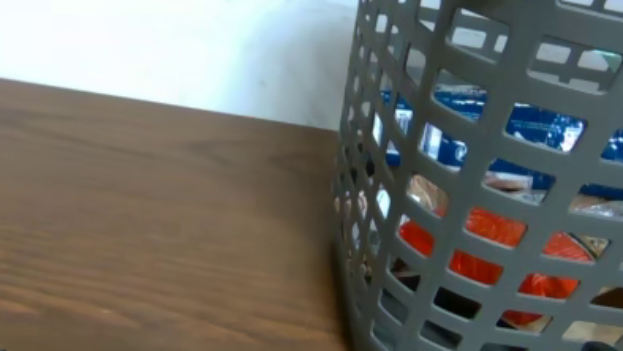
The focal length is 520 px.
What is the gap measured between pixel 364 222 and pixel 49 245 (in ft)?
0.732

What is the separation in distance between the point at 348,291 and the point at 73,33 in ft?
1.446

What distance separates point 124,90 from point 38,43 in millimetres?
108

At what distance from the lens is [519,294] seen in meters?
0.221

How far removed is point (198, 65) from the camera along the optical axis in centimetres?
59.2

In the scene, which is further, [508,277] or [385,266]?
[385,266]

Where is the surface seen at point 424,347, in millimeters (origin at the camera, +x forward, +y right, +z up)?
(251, 54, -83)

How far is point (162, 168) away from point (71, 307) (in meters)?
0.194

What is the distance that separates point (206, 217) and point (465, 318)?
0.236m

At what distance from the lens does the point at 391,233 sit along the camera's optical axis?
0.244 meters

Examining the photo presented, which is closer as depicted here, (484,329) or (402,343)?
(484,329)

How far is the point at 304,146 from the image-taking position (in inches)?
22.94

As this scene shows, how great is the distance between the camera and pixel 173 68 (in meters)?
0.592

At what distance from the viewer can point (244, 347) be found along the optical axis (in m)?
0.308

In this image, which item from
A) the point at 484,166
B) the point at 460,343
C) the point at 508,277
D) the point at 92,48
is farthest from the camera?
the point at 92,48

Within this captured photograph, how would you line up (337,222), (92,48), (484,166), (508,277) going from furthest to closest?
1. (92,48)
2. (337,222)
3. (508,277)
4. (484,166)

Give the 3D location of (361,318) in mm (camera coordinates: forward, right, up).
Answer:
(286, 27, -79)

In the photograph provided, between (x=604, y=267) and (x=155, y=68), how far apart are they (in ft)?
1.665

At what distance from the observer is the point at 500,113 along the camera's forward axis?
0.182 meters

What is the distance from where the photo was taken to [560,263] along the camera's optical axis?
21.0 cm

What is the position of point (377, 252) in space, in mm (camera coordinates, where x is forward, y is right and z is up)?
(265, 33, -39)

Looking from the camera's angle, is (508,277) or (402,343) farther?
(402,343)

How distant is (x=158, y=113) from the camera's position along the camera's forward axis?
0.581 metres
